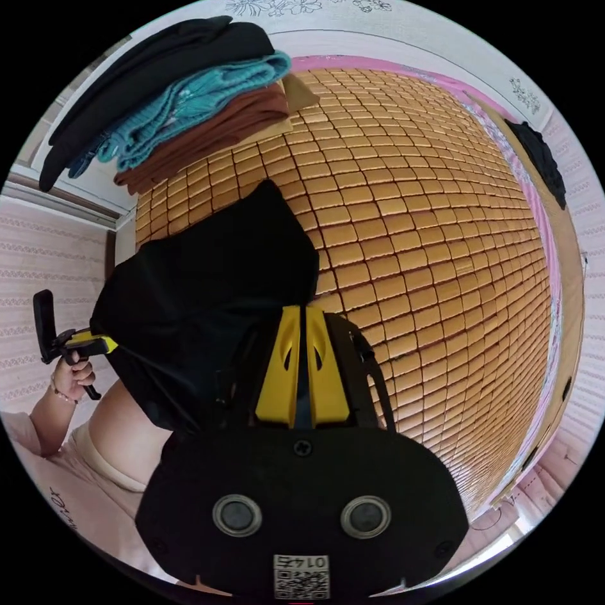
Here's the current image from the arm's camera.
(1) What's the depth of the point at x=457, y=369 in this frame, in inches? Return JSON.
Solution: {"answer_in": 6.6}
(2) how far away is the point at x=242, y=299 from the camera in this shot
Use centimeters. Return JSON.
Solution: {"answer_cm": 18.0}
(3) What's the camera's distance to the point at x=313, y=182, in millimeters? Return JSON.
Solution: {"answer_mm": 177}
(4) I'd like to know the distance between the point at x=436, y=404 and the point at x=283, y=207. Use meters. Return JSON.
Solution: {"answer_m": 0.301}
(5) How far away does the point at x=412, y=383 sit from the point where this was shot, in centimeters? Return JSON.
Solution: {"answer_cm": 17.2}
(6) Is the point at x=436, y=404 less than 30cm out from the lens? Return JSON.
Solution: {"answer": true}
